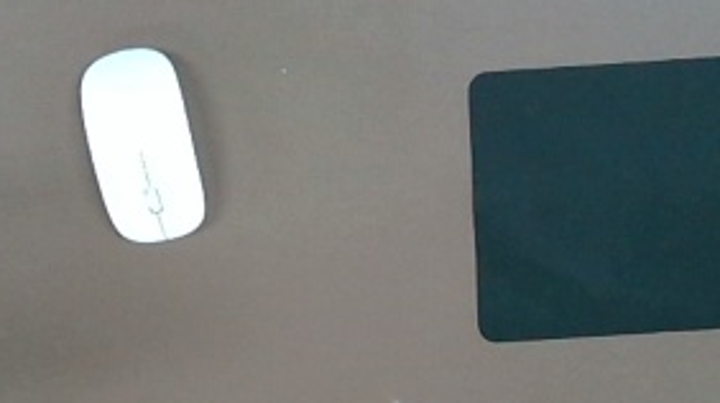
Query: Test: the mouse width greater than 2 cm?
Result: yes
